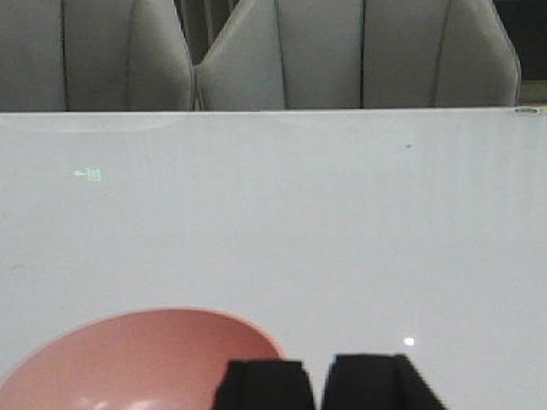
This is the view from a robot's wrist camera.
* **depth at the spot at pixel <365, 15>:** 110.0cm
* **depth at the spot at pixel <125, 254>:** 56.3cm
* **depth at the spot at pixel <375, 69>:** 110.0cm
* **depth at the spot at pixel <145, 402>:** 38.4cm
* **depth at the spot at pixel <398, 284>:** 49.4cm
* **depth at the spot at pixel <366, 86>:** 111.3cm
